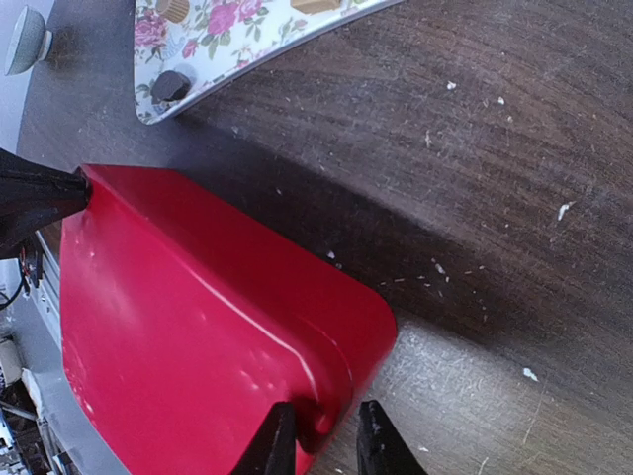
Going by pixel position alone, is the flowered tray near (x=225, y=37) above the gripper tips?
yes
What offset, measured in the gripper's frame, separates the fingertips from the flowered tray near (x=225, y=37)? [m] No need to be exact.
0.06 metres to the left, 0.13 metres up and 0.14 metres forward
